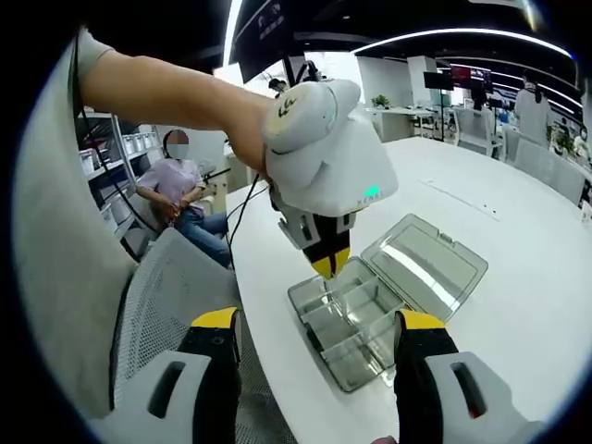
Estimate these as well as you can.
As seen in the photo, which lies farther from the camera: the spot at (x=208, y=289) or the spot at (x=400, y=87)? The spot at (x=400, y=87).
For this image, determine the depth of the tray at (x=346, y=324). I need it in centimetres. No need to be exact. 24cm.
I want to know how far the spot at (x=443, y=151) is from the camera. I need it in centimetres. No need to be exact. 78cm.
How distant is the spot at (x=400, y=87) from the spot at (x=208, y=289)? I need it in centimetres. No need to be exact. 602cm.
Give the depth of the spot at (x=453, y=94) relative to the camera. I need it in centimetres. No need to be exact. 276cm.
Next, the distance between the spot at (x=453, y=94) and the tray at (x=346, y=324). I need it in centimetres. No need to be exact. 510cm.
Estimate the extra distance from the camera to the spot at (x=425, y=106) compared with the spot at (x=417, y=320). I need it in centimetres. No need to be exact. 331cm.
